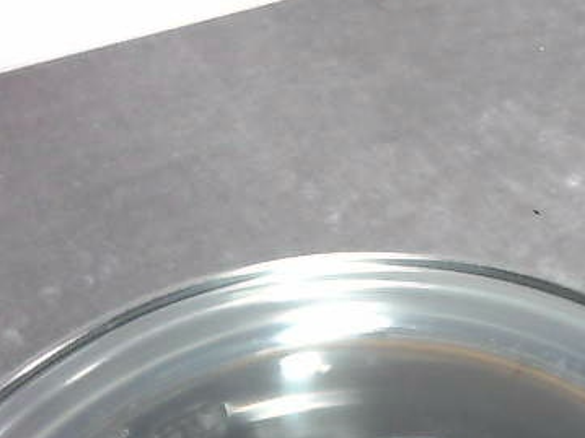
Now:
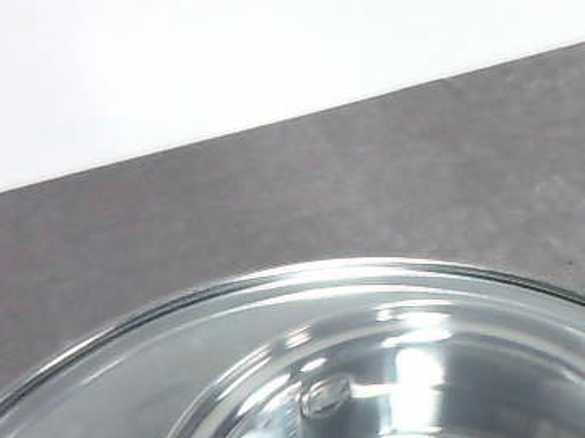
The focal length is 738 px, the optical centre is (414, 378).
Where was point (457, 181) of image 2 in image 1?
[380, 110]
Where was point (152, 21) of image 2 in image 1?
out of view
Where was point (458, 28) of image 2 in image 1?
out of view
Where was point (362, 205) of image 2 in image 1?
[255, 145]
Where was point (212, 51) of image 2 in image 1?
out of view
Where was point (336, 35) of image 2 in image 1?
out of view
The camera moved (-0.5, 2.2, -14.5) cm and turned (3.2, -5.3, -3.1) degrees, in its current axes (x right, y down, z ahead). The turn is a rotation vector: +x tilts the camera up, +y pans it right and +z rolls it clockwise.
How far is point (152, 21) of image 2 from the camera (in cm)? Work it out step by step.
Same point in image 1: out of view, so can't triangulate
Depth by eye: about 60.0 cm
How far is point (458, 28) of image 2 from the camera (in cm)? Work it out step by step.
Same point in image 1: out of view, so can't triangulate
Depth by eye: about 74.0 cm
